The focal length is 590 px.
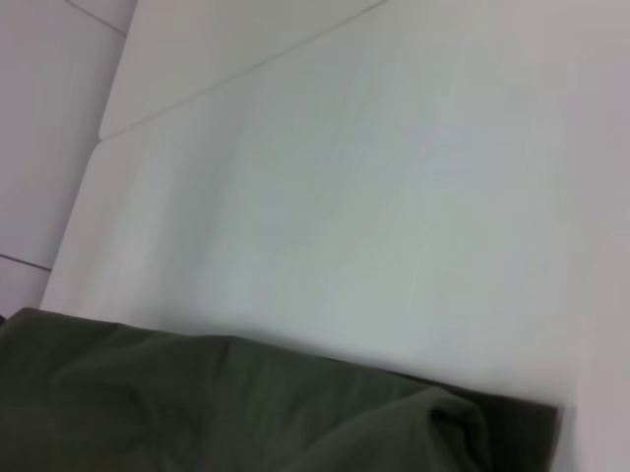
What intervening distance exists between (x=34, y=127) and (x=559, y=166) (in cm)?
80.2

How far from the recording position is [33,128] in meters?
0.88

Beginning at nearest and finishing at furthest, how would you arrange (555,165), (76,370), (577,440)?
1. (577,440)
2. (555,165)
3. (76,370)

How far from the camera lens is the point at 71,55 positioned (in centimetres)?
92.5

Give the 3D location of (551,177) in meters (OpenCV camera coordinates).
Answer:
(0.117, -0.031, 0.305)

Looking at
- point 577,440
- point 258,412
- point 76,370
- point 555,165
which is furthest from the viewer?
point 76,370

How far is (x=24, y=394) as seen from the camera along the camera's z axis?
1.512 ft

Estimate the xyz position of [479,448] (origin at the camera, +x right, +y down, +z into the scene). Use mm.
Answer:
(70, 93, 265)

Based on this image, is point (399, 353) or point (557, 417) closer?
point (557, 417)

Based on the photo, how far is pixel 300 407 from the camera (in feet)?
1.20

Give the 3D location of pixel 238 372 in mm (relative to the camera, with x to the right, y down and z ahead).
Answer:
(-57, 94, 417)

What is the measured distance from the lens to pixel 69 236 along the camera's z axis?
0.86 m

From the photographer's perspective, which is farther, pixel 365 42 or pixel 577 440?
pixel 365 42

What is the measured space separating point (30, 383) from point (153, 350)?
3.92 inches

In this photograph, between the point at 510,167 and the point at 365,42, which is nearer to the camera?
the point at 510,167

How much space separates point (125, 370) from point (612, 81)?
1.247 ft

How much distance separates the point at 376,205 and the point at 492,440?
0.17m

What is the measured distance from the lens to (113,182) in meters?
0.79

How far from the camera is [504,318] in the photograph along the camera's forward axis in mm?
297

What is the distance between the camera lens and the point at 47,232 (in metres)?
0.89

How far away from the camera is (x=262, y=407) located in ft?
1.28

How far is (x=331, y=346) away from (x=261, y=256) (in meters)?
0.12

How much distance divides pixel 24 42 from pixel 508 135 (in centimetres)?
79.8
